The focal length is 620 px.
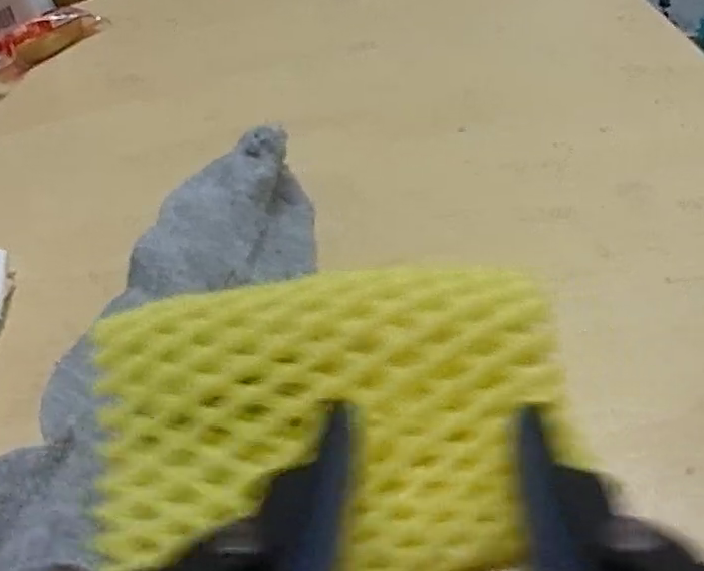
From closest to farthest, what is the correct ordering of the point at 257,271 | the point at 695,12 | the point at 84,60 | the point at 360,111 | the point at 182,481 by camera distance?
the point at 182,481, the point at 257,271, the point at 360,111, the point at 84,60, the point at 695,12

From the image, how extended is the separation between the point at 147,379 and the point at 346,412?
0.04 metres

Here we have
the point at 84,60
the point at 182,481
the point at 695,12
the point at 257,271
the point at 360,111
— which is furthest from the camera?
the point at 695,12

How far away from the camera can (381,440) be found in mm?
117

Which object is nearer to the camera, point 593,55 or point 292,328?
point 292,328

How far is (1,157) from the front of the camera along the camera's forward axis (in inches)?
11.45

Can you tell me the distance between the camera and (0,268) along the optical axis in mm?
209

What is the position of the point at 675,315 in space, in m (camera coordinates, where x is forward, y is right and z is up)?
(0.154, 0.089, -0.009)

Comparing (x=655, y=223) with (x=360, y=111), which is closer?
(x=655, y=223)

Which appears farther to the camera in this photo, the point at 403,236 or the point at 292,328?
the point at 403,236

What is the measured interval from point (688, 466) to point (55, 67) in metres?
0.41

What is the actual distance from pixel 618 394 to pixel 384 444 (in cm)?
6.5

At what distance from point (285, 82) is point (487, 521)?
0.23 metres

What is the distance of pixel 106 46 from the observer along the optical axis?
36.4 centimetres

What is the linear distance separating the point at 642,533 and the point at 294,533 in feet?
0.16

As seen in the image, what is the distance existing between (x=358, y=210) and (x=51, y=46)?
1.016 feet

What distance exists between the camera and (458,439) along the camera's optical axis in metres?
0.12

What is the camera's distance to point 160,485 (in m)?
0.12

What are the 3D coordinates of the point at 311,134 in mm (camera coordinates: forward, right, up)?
(244, -17, 60)

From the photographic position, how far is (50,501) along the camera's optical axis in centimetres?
13.5

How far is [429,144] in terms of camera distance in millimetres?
227

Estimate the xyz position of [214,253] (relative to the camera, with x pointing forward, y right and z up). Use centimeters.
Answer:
(18.0, -4.1, 0.9)

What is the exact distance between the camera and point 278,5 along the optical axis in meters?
0.35
